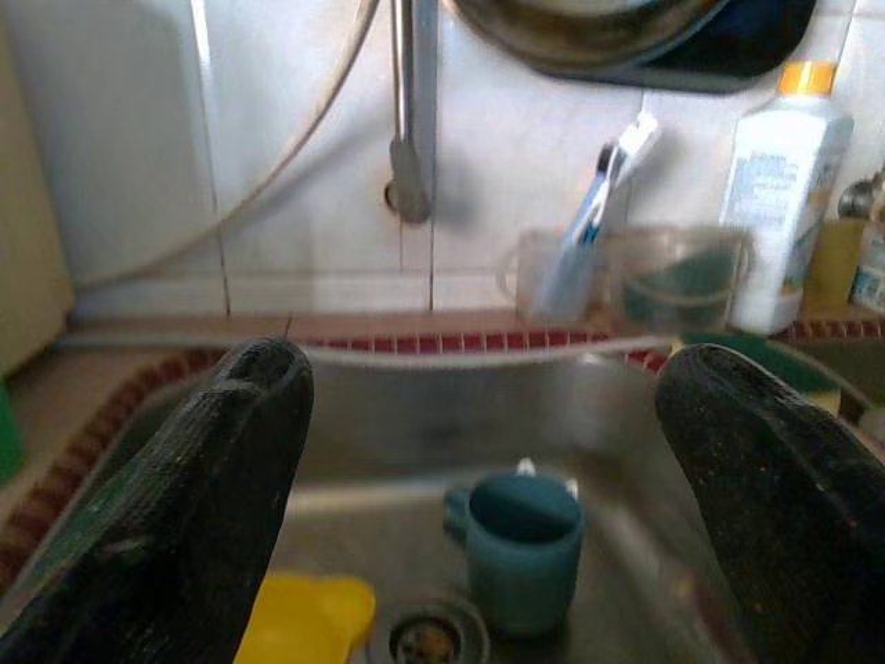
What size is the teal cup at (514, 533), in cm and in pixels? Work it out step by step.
Real size: about 10.8 cm
Edges: (514, 475), (514, 635)
Size in pixels = 635 - 475 = 160 px
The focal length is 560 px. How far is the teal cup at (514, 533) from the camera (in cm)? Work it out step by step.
Distance from the camera = focal length * real size / size in pixels = 560 * 10.8 / 160 = 37.8 cm
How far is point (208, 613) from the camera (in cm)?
6.4
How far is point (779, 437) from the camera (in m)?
0.07
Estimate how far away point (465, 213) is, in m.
0.52
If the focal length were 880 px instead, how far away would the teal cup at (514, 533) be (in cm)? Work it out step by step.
Distance from the camera = focal length * real size / size in pixels = 880 * 10.8 / 160 = 59.4 cm
